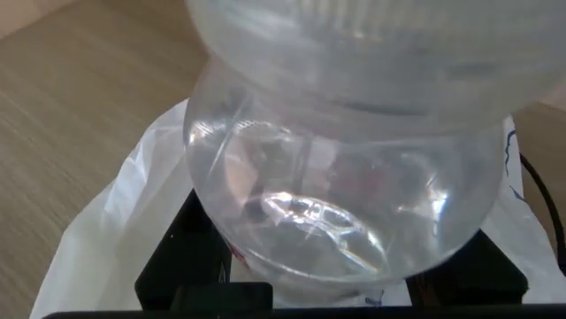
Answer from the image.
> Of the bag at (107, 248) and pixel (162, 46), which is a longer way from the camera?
pixel (162, 46)
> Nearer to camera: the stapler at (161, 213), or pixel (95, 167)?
no stapler visible
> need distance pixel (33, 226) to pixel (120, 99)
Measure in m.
around 0.166 meters
